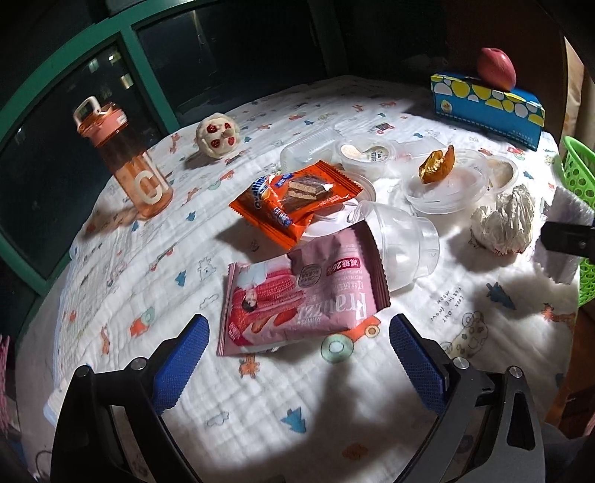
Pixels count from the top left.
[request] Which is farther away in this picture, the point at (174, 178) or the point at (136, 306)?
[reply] The point at (174, 178).
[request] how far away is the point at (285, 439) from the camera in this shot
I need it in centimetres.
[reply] About 11.0 cm.
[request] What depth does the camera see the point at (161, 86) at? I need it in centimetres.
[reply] About 37.9 cm.
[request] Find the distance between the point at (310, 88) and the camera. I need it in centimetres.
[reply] About 58.2 cm.
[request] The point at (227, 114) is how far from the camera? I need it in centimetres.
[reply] About 53.2 cm.
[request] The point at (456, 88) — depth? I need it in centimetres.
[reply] About 24.2 cm.
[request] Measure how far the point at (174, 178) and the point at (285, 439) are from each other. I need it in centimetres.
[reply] About 47.6 cm.
